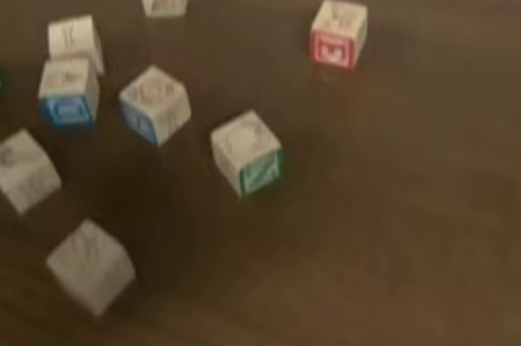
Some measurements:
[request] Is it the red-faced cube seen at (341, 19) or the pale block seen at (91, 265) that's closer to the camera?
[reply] the pale block
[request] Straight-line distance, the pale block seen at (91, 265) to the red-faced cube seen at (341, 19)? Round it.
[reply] 22 centimeters
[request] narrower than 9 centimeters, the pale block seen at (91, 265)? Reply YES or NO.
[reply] YES
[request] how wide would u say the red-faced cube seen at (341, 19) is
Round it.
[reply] 4 centimeters
